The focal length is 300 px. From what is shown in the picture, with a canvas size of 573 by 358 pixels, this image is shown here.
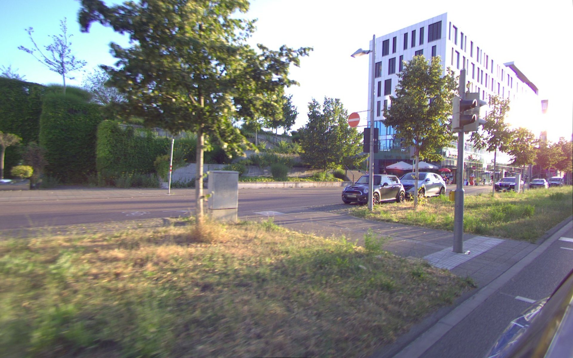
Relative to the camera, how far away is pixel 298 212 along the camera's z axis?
36.0 ft

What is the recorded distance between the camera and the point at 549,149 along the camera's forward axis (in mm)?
31555

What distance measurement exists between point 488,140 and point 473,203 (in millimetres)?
7918

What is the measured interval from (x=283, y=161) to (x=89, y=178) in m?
14.5

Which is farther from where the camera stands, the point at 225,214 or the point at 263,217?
the point at 263,217

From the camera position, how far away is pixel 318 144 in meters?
25.4

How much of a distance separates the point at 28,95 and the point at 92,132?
542 cm

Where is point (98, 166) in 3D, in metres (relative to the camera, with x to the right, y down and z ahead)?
(-12.20, -0.59, 19.68)

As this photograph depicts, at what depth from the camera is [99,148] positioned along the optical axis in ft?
63.9

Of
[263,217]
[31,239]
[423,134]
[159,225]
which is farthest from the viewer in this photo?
[423,134]

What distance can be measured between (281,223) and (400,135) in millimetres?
7891

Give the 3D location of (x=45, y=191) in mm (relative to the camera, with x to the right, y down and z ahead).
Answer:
(-11223, 733, 14039)

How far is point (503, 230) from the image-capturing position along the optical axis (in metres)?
7.76

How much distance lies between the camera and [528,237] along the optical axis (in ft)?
23.1

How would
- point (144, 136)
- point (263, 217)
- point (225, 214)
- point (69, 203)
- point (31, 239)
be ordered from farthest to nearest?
point (144, 136) → point (69, 203) → point (263, 217) → point (225, 214) → point (31, 239)

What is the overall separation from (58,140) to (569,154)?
151 feet

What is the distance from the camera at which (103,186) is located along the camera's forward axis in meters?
18.2

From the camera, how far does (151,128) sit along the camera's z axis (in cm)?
575

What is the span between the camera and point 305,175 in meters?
28.4

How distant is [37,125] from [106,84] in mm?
23250

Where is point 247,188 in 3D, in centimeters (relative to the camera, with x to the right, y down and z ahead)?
(-237, 87, 1976)

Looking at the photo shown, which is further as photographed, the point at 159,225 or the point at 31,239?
the point at 159,225

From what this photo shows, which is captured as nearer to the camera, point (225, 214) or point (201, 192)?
point (201, 192)
